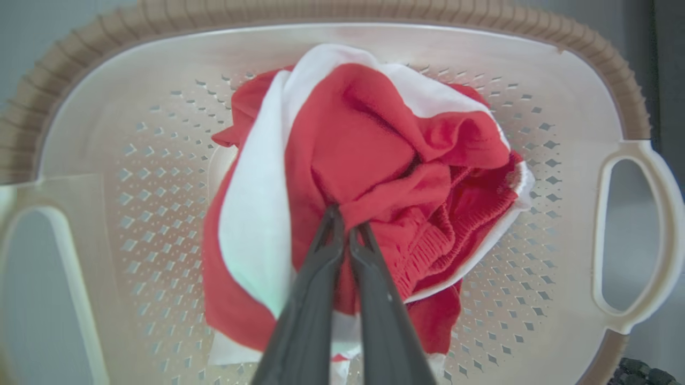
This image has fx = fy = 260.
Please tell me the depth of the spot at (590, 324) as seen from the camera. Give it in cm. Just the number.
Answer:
15.4
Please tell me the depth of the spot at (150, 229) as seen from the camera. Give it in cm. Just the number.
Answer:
17.0
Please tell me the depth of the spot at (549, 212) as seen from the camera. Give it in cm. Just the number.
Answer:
18.0
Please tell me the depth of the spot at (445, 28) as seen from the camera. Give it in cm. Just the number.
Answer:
13.9
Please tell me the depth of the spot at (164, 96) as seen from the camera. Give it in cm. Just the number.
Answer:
14.5
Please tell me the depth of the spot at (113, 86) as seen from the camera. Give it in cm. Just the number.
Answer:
11.7
